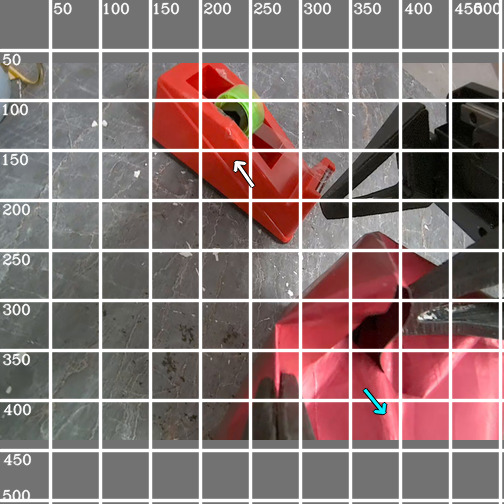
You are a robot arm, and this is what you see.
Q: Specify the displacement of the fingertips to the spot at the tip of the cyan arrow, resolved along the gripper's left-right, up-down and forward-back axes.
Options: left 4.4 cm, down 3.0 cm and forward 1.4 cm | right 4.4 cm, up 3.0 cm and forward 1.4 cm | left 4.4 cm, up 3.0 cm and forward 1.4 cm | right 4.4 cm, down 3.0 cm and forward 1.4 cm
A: right 4.4 cm, down 3.0 cm and forward 1.4 cm
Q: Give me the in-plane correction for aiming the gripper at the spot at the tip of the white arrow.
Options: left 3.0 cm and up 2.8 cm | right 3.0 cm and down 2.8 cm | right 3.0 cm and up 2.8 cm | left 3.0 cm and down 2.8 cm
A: left 3.0 cm and up 2.8 cm
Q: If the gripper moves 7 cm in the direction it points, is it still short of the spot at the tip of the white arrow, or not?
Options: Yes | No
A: Yes
